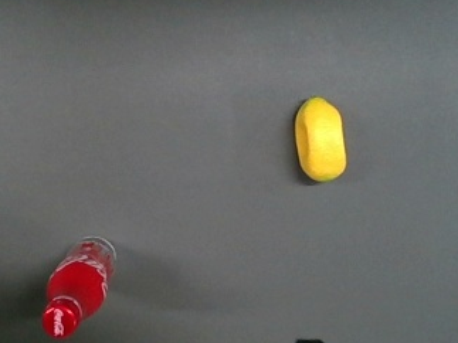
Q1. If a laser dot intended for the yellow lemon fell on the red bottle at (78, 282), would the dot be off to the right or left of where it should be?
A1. left

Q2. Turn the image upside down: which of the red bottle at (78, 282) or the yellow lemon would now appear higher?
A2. the red bottle

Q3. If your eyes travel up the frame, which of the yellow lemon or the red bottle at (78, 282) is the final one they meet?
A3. the yellow lemon

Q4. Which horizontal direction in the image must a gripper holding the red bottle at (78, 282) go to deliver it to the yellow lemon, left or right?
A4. right

